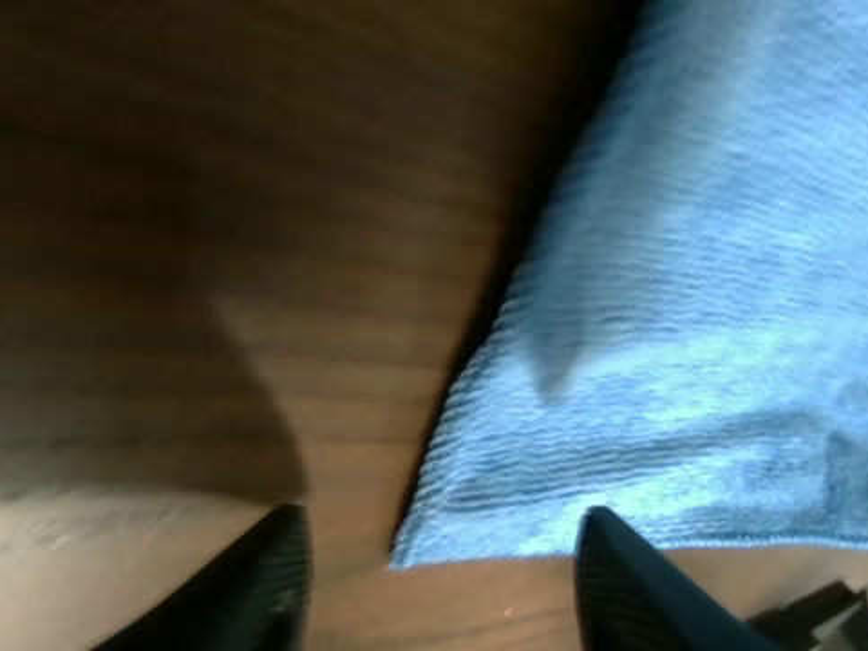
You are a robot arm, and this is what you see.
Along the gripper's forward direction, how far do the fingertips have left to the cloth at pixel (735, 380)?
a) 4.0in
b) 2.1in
b
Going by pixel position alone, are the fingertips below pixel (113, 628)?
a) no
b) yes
a
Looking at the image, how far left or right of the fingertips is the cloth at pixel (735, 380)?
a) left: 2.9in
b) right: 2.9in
b
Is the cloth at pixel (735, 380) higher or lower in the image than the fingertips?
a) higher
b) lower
a
